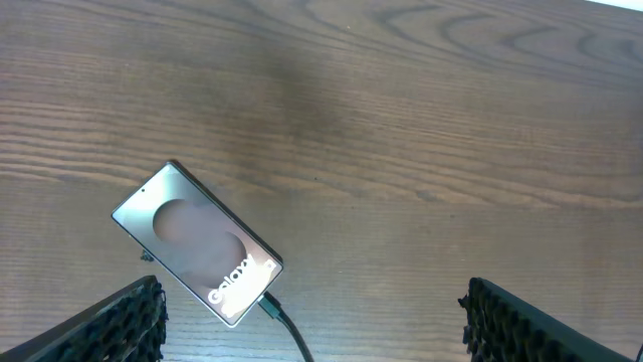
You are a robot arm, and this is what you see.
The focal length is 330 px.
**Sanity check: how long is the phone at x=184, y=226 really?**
Approx. 16.4 cm

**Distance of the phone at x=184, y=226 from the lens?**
Approx. 32.9 cm

